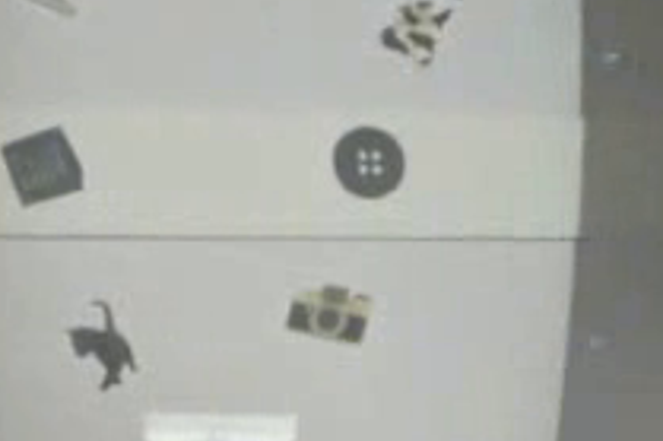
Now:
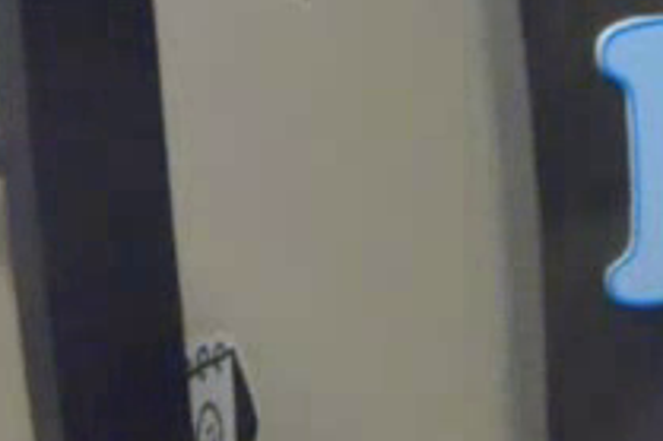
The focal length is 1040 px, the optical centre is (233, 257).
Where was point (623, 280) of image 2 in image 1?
out of view
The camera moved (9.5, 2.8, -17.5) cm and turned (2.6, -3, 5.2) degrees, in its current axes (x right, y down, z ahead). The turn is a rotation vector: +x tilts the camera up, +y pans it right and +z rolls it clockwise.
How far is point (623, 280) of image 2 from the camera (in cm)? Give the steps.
Same point in image 1: out of view, so can't triangulate
Depth ≈ 94.5 cm
